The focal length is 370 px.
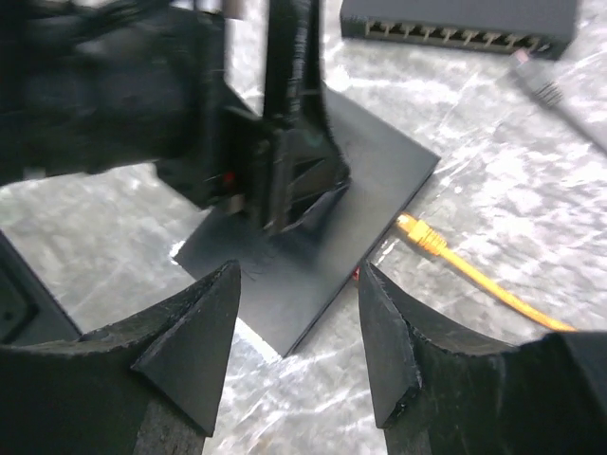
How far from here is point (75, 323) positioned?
27.3cm

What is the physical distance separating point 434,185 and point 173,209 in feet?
0.63

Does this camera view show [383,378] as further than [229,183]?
No

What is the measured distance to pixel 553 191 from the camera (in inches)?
9.58

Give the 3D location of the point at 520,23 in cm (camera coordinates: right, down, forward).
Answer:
(14.0, -13.5, 24.7)

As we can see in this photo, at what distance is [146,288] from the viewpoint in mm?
271

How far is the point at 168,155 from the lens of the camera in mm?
159

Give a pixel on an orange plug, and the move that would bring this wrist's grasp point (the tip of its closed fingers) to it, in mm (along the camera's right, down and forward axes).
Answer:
(417,234), offset (72, -13, 82)

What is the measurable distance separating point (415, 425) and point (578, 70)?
0.29 m

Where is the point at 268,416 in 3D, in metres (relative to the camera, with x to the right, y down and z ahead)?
(-0.027, 0.123, 0.238)

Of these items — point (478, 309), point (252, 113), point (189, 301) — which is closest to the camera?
point (189, 301)

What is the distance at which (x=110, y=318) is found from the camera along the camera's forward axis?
0.885ft

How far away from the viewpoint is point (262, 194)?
6.33 inches

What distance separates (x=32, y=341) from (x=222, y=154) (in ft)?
0.76

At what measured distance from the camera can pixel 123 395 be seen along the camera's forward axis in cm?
6.0

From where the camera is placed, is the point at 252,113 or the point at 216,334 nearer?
the point at 216,334

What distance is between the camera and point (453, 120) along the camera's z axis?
265 millimetres

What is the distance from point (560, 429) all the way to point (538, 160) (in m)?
0.26
